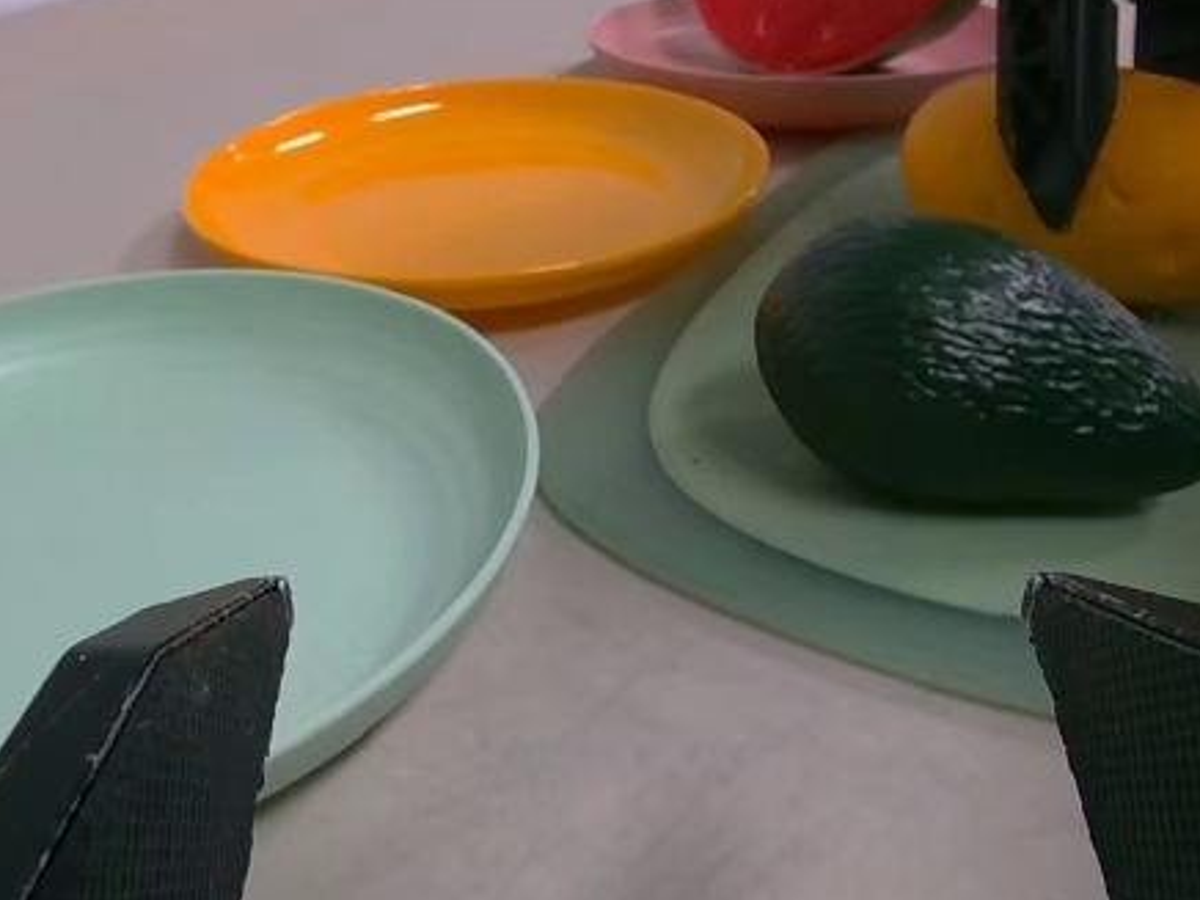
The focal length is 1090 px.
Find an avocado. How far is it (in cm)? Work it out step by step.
Pixel: (950, 364)
Endpoints: (758, 361), (1173, 361)
Apparent size = 1173 - 758 = 415 px
Physical size ≈ 8.0 cm
Depth = focal length × physical size / apparent size = 1090 × 8.0 / 415 = 21.0 cm
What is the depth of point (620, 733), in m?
0.184
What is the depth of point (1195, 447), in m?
0.204
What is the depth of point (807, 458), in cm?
23.5
